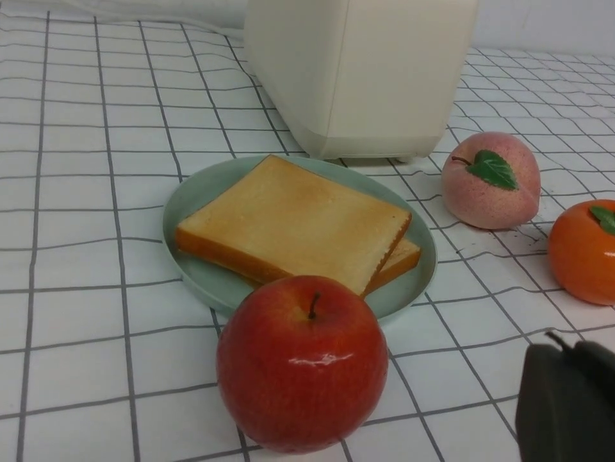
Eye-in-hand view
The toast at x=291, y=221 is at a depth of 37.5 cm.
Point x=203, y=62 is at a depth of 64.8 cm.
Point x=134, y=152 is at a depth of 47.6 cm.
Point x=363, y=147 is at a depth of 48.4 cm.
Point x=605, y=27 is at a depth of 93.6 cm.
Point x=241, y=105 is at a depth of 58.0 cm.
